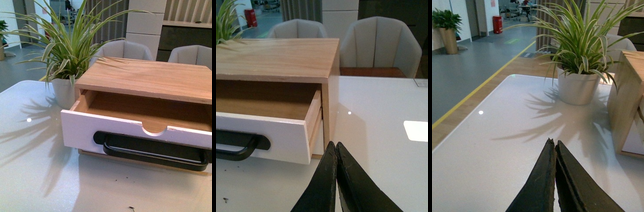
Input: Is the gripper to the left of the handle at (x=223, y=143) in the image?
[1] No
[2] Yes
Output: [1]
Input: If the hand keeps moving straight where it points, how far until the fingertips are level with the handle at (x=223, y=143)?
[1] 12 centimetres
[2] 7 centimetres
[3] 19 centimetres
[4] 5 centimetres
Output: [1]
